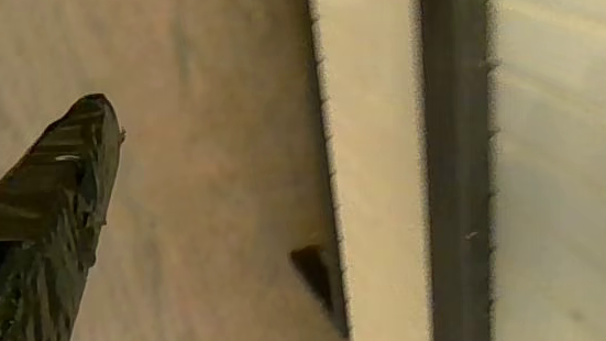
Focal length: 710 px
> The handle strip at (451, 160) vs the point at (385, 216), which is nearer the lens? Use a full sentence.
Depth-wise, of the handle strip at (451, 160) and the point at (385, 216), the nearer is the handle strip at (451, 160).
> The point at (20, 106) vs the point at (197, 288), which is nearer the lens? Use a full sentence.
Depth-wise, of the point at (20, 106) and the point at (197, 288), the nearer is the point at (20, 106).
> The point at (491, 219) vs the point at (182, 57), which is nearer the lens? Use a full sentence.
Depth-wise, of the point at (491, 219) and the point at (182, 57), the nearer is the point at (491, 219).
